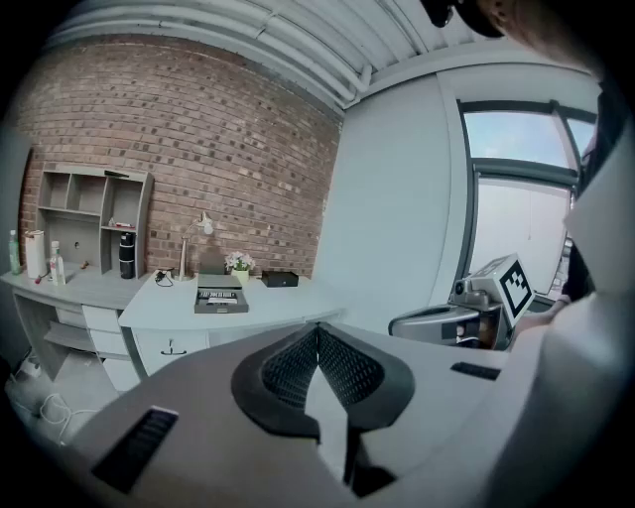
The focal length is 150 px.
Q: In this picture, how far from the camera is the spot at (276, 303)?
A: Approximately 79.9cm.
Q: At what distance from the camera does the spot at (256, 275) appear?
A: Approximately 116.6cm.
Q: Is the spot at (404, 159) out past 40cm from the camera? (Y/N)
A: Y.
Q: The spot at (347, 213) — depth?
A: Approximately 127.0cm.
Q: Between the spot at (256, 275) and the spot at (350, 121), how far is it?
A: Approximately 184.9cm.
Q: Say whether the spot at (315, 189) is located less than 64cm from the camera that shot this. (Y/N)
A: N.
